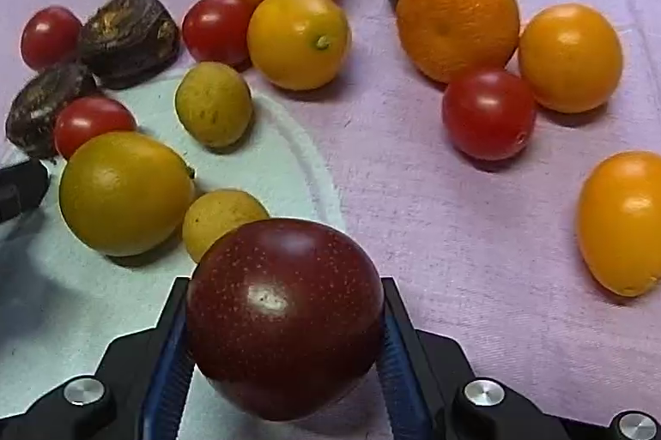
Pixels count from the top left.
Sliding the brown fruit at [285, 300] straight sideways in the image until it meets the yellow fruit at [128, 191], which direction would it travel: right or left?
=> Left
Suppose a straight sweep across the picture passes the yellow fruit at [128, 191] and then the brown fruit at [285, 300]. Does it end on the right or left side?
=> Right
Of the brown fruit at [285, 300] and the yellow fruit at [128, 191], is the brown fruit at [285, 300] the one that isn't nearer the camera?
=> No
